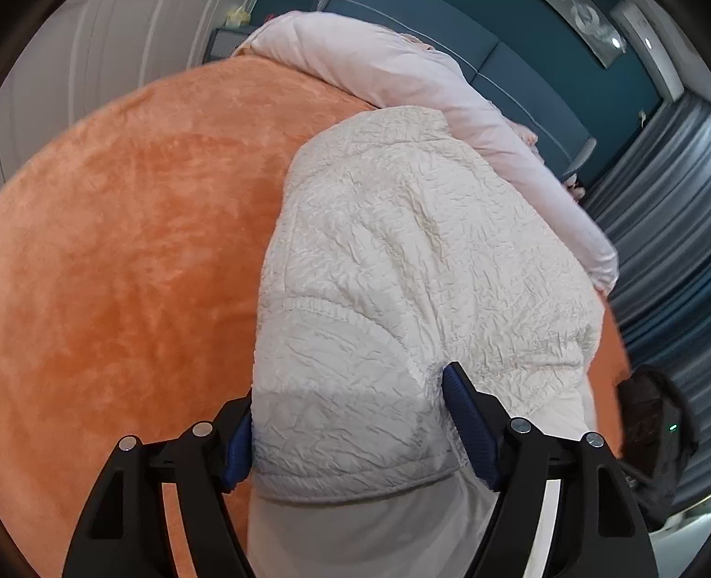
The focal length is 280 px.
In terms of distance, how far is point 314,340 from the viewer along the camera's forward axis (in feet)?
0.331

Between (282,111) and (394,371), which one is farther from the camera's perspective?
(282,111)

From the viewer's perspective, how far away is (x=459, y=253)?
12.8cm

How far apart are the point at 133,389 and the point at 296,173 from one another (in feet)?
0.585

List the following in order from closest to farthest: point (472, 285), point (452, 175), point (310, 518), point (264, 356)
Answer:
point (310, 518)
point (264, 356)
point (472, 285)
point (452, 175)

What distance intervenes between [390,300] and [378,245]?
0.087 feet

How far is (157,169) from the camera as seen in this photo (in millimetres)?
215

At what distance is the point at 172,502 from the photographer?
100mm

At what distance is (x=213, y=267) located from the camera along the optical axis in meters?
0.197

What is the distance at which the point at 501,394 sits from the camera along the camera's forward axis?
11.1 cm

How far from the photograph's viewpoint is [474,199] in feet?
0.472

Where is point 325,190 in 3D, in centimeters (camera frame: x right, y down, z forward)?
(-1.6, -5.3, 14.4)

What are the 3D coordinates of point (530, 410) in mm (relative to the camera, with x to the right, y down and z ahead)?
(86, 59, 109)

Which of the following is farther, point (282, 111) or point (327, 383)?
point (282, 111)

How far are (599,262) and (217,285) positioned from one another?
4.621 ft

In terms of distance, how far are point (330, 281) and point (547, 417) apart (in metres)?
0.130

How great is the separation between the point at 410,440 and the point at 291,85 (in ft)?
2.260

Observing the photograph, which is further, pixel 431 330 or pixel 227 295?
pixel 227 295

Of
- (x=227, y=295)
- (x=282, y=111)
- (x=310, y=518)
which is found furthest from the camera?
(x=282, y=111)

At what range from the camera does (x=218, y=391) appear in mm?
153

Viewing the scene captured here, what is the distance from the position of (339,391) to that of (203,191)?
0.236 m

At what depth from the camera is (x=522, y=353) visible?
116 mm

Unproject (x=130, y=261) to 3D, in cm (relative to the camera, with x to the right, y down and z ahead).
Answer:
(-17.0, -2.3, 16.2)
